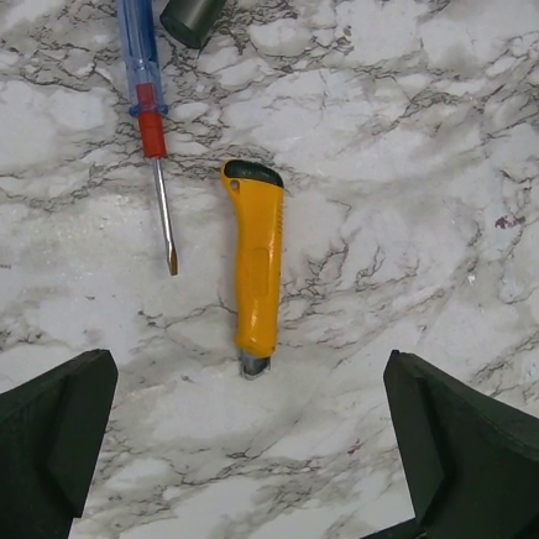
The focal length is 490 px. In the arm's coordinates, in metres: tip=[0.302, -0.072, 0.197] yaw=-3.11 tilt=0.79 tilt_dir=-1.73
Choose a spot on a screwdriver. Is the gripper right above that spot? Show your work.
Screwdriver: at (136, 19)
Where the gripper would land: (210, 302)
Gap right in the image ~ -0.042 m
Gap up in the image ~ 0.167 m
Image right, in the arm's axes = (cos(yaw), sin(yaw)) = (cos(-3.11), sin(-3.11)) = (-1.000, -0.032)
Image up, in the arm's axes = (-sin(yaw), cos(yaw)) = (0.032, -1.000)
Move = gap right * image right + gap up * image up = -0.042 * (-1.000, -0.032) + 0.167 * (0.032, -1.000) = (0.047, -0.166) m
New position = tip + move = (0.302, -0.072) + (0.047, -0.166) = (0.349, -0.238) m
Length of the move = sqrt(0.047**2 + (-0.166)**2) = 0.173 m
Lined up (within 0.02 m)? 0.173 >= 0.02, so no
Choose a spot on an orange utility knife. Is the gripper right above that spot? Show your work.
Orange utility knife: at (255, 186)
Where the gripper would land: (210, 302)
Gap right in the image ~ 0.026 m
Gap up in the image ~ 0.074 m
Image right, in the arm's axes = (cos(yaw), sin(yaw)) = (cos(-3.11), sin(-3.11)) = (-1.000, -0.032)
Image up, in the arm's axes = (-sin(yaw), cos(yaw)) = (0.032, -1.000)
Move = gap right * image right + gap up * image up = 0.026 * (-1.000, -0.032) + 0.074 * (0.032, -1.000) = (-0.024, -0.075) m
New position = tip + move = (0.302, -0.072) + (-0.024, -0.075) = (0.278, -0.147) m
Length of the move = sqrt((-0.024)**2 + (-0.075)**2) = 0.079 m
Lined up (within 0.02 m)? 0.079 >= 0.02, so no
